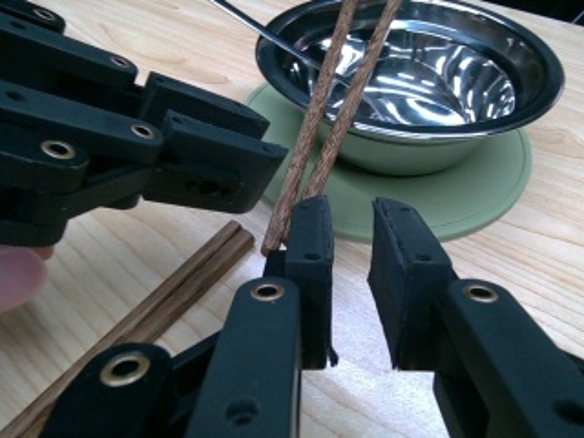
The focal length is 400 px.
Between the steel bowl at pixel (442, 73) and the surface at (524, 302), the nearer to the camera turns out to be the surface at (524, 302).
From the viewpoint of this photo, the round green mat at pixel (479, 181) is seven inches away.
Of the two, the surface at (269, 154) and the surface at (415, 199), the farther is the surface at (415, 199).
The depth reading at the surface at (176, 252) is seven inches.
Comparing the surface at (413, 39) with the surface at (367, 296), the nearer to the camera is the surface at (367, 296).
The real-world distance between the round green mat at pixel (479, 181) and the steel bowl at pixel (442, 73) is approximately three inches.
